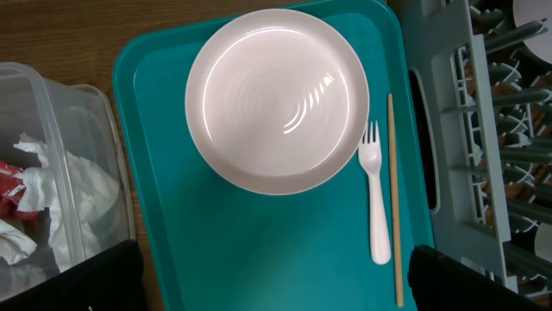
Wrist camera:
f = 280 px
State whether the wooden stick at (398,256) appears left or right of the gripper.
Right.
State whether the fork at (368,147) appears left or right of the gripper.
Right.
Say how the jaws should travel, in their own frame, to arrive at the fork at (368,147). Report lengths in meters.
Right 0.099 meters, down 0.052 meters, forward 0.205 meters.
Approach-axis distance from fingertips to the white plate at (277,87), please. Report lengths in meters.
0.227 meters.
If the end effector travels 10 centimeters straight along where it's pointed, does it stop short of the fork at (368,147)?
Yes.
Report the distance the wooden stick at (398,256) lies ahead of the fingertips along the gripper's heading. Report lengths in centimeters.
16.3 centimeters.
